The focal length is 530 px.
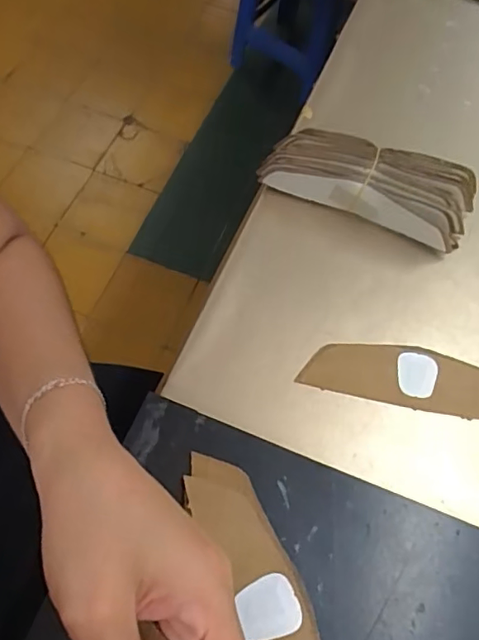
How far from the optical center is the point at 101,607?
189 mm

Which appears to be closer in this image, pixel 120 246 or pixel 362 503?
pixel 362 503

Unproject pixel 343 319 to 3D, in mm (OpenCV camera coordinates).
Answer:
(92, 0, 466)

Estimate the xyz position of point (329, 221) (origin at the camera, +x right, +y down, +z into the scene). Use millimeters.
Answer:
(89, -98, 520)

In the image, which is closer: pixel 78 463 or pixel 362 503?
pixel 78 463

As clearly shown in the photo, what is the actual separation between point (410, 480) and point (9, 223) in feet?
1.13

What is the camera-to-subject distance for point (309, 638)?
0.30m

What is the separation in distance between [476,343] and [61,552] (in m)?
0.39

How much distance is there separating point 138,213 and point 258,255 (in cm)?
89.3

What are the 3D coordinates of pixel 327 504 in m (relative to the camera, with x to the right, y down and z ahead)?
(0.063, 0.132, 0.373)

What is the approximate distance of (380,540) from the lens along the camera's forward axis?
0.37 meters

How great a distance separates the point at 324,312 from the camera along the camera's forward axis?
471mm

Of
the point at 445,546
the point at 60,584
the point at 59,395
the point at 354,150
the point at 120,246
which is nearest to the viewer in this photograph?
the point at 60,584

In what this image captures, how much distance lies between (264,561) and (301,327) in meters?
0.20

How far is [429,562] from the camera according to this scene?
361 millimetres

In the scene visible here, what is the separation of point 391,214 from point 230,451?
260 millimetres

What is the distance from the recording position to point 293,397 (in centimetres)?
43.0

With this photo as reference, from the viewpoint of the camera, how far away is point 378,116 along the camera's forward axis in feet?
2.04

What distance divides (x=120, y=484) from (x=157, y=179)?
1.31 metres

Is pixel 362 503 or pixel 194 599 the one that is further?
pixel 362 503

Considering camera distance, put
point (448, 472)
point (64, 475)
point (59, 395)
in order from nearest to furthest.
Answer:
point (64, 475), point (59, 395), point (448, 472)

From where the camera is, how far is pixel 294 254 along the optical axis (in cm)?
50.9

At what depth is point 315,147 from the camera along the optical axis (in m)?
0.49
